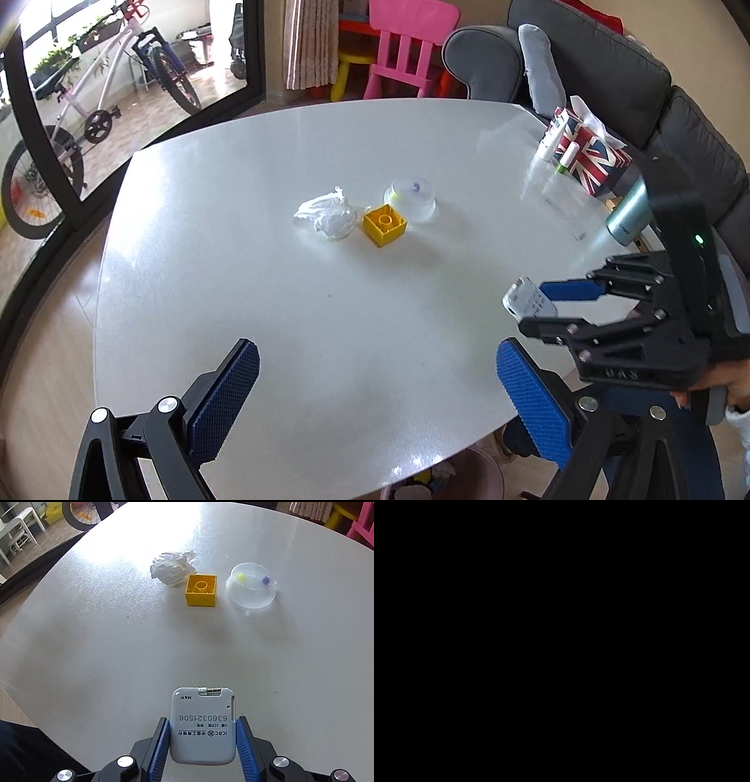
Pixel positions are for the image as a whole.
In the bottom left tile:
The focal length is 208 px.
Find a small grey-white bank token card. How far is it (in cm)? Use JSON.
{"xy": [202, 724], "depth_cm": 12.1}
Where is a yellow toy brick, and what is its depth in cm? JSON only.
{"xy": [200, 590], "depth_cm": 21.2}
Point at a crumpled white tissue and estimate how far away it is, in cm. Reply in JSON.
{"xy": [171, 567], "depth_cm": 21.3}
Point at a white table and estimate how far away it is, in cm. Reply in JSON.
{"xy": [100, 656], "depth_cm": 21.3}
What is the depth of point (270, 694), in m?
0.185
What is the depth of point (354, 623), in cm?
20.8
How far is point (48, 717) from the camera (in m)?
0.189
